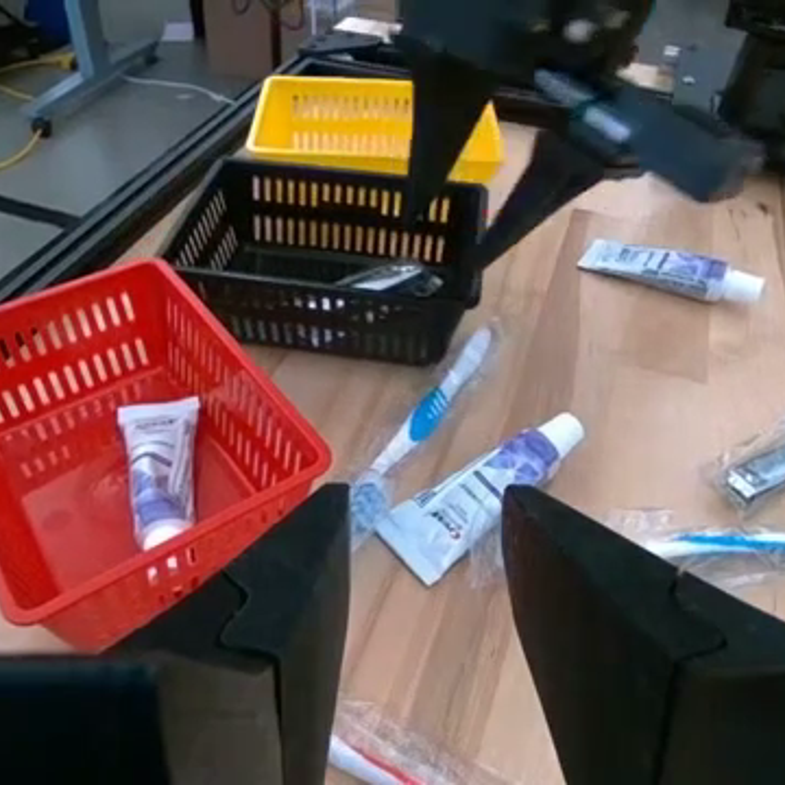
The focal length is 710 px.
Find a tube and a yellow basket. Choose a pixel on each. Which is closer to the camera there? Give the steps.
Tube: pixel (162, 463), depth ≈ 28.3 cm
Yellow basket: pixel (358, 121), depth ≈ 50.0 cm
Depths: 28.3 < 50.0
Answer: tube
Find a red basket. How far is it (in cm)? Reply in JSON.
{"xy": [11, 358], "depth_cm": 30.4}
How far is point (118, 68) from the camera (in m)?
2.661
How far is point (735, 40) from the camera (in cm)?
64.1
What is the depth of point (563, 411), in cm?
34.6
